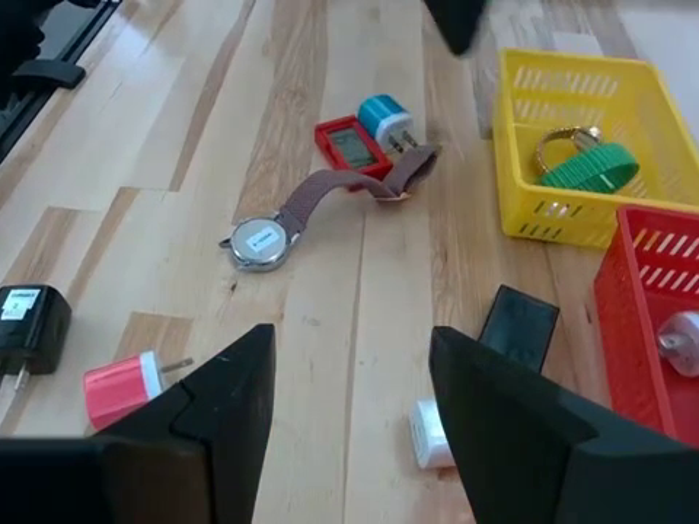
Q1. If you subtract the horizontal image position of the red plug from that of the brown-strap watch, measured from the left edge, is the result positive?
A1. Yes.

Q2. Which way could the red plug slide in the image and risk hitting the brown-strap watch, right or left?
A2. Right.

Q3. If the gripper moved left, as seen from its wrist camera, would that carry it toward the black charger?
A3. Yes.

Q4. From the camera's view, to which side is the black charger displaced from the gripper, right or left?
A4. Left.

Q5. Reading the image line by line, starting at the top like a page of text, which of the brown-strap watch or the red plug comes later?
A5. The red plug.

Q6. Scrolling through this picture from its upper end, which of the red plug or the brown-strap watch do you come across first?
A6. The brown-strap watch.

